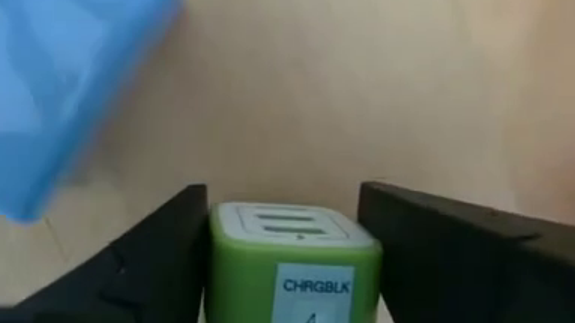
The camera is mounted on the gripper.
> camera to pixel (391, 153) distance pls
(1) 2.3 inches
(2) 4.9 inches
(2)
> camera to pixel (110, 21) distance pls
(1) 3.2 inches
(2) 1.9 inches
(1)
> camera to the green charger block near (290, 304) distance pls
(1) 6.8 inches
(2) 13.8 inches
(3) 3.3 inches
(3)
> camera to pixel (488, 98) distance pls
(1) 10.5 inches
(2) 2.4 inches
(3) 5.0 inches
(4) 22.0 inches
(3)
